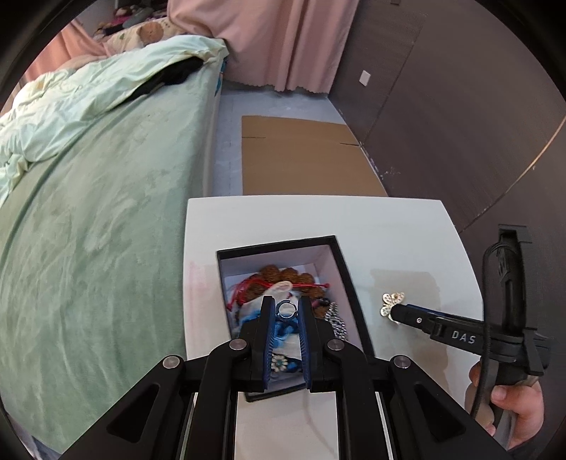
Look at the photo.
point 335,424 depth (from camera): 15.6 cm
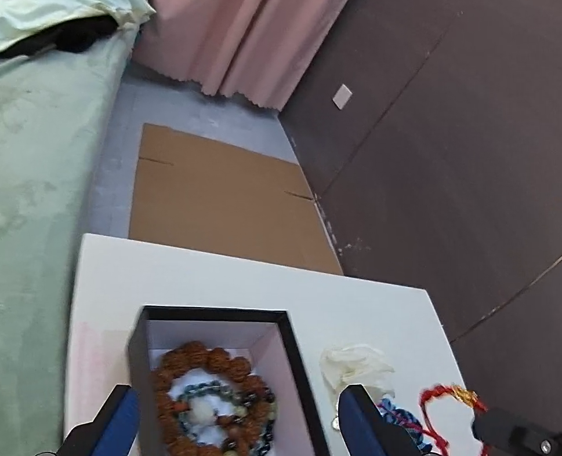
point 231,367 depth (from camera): 23.4 cm
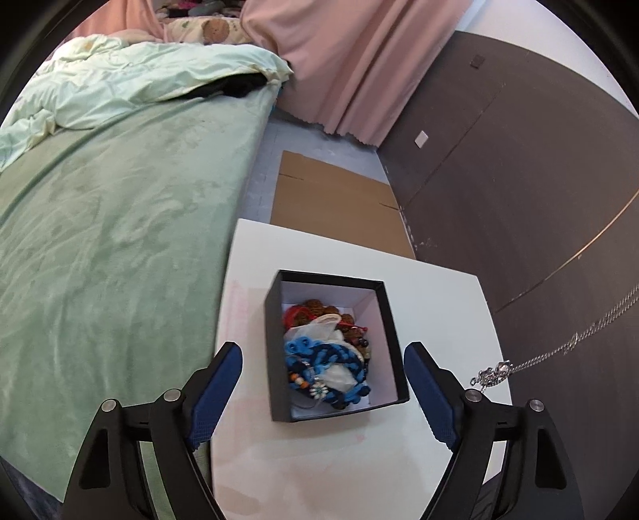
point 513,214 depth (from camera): 62.7 cm
